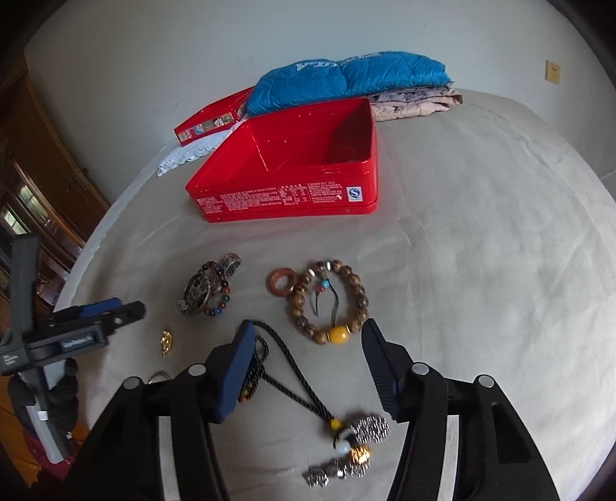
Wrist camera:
Q1. Can you tell how far the blue quilted jacket at (347, 81) is from the camera?
1: 18 cm
2: 39 cm
3: 8 cm
A1. 2

Q2. How far is the blue quilted jacket at (347, 81) from the beige bedspread at (481, 251)?
1: 20 cm
2: 43 cm
A2. 2

Q3. At what distance from the camera does the surface at (326, 195) appear?
1: 14 cm
2: 25 cm
3: 8 cm
4: 4 cm
A3. 2

Q4. Which lies at a shorter distance from the camera: the surface at (148, 115) or the beige bedspread at (481, 251)?
1: the surface at (148, 115)
2: the beige bedspread at (481, 251)
A4. 2

Q5. Which sits closer to the camera, the open red tin at (285, 197) or the surface at (390, 284), in this frame?
1: the open red tin at (285, 197)
2: the surface at (390, 284)
A5. 2

Q6. Is the surface at (165, 379) more in the foreground than the surface at (289, 443)?
1: No
2: Yes
A6. 1

